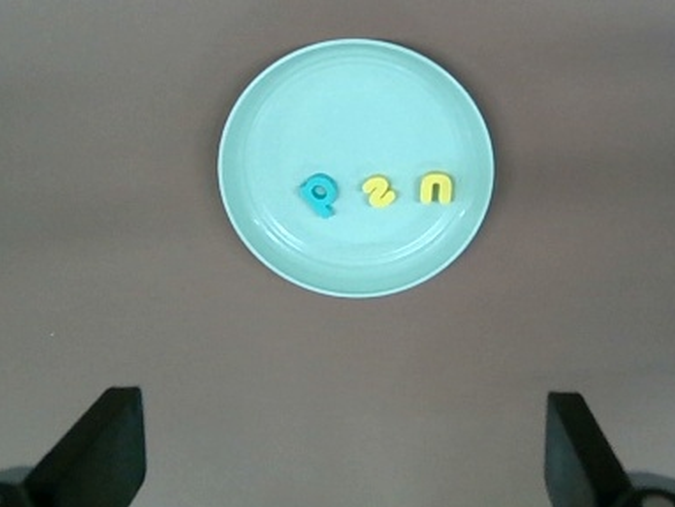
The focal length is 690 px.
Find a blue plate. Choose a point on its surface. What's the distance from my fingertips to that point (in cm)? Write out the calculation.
Where the fingertips would meet: pixel (351, 407), depth: about 16.4 cm
Blue plate: pixel (359, 156), depth: about 51.2 cm
Forward = object depth - fingertip depth = 51.2 - 16.4 = 34.8 cm
Right of the fingertips: about -1.7 cm
Down from the fingertips: about -6.1 cm
Straight-line distance = sqrt(forward^2 + right^2 + down^2) = sqrt(34.8^2 + (-1.7)^2 + (-6.1)^2) = 35.4 cm
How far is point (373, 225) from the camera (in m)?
0.529
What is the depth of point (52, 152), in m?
0.513
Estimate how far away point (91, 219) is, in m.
0.531
